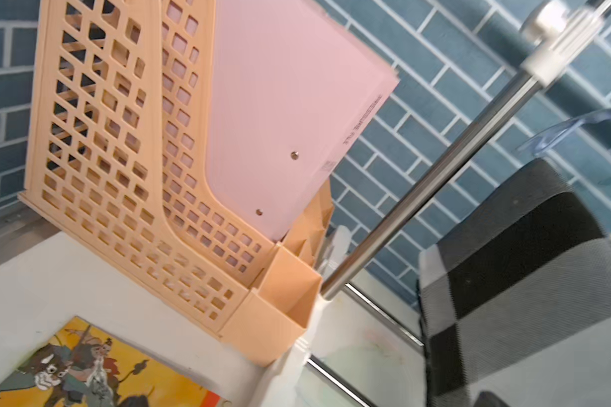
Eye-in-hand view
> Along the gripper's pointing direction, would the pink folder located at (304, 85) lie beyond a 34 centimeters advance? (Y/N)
N
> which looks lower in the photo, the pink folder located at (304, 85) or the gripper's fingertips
the gripper's fingertips
